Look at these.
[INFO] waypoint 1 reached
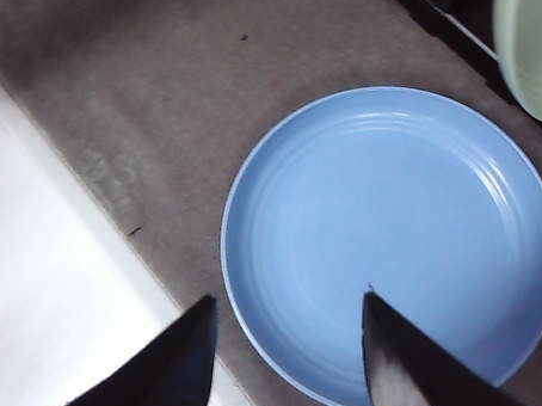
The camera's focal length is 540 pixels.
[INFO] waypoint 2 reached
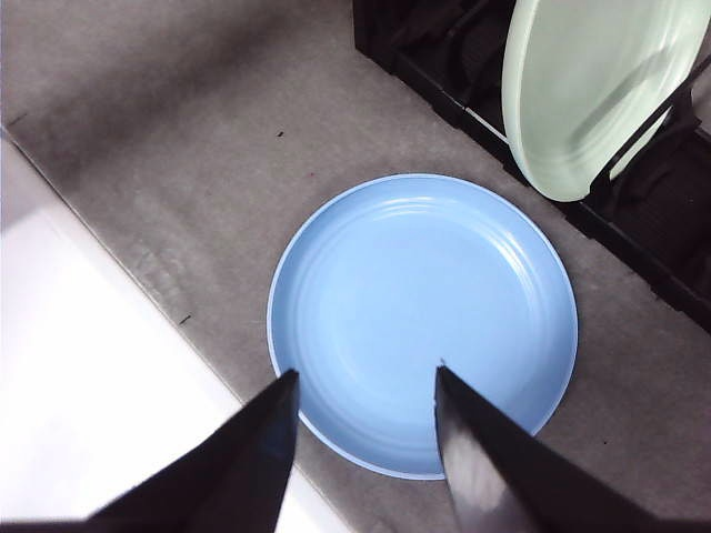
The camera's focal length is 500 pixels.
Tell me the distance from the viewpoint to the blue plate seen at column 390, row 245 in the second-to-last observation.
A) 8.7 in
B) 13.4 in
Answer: B
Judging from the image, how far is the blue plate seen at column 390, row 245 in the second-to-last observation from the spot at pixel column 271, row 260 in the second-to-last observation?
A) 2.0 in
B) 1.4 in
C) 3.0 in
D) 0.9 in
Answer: C
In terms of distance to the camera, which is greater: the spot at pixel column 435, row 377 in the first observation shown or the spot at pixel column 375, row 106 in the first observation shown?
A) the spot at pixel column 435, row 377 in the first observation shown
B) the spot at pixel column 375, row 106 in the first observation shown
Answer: B
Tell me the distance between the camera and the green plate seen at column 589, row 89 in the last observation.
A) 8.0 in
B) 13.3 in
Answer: B
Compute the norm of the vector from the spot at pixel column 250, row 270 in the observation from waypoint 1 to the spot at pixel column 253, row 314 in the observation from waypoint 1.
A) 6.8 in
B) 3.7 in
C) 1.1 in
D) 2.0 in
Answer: C
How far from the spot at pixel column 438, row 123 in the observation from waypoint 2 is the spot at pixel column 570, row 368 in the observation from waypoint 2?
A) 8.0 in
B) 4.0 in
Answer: A
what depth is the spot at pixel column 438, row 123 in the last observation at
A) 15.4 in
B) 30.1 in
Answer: A
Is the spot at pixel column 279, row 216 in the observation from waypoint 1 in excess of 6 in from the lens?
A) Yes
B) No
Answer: A
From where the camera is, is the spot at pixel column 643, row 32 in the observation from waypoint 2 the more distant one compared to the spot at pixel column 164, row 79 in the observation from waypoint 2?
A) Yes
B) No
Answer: B
